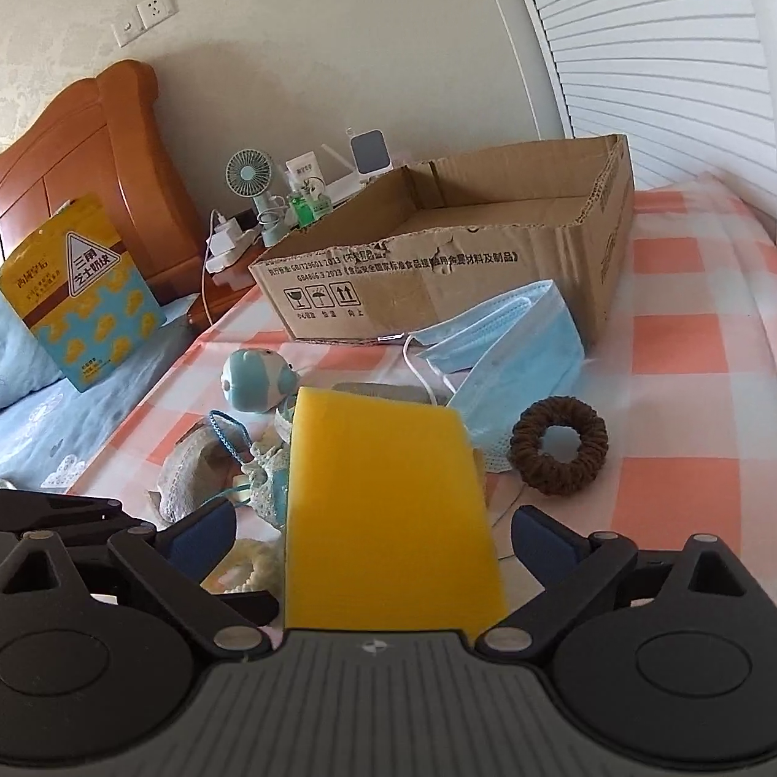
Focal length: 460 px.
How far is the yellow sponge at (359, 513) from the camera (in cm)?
13.3
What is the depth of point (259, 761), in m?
0.036
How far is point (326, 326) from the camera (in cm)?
34.6
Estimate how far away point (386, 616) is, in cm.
10.6
